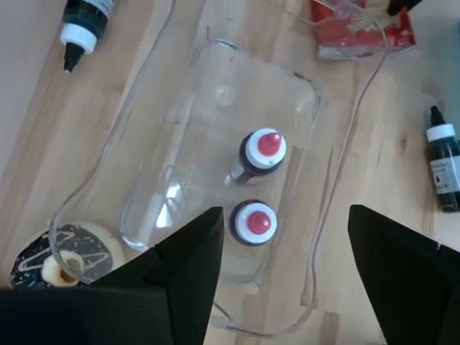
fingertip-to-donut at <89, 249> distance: 21 cm
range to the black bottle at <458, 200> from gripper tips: 29 cm
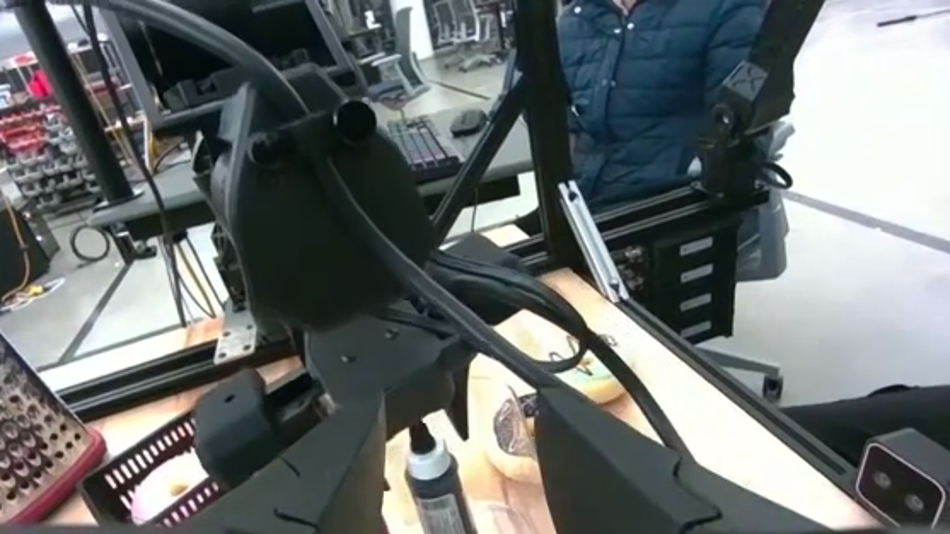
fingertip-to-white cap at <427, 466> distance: 23 cm
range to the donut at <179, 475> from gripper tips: 44 cm
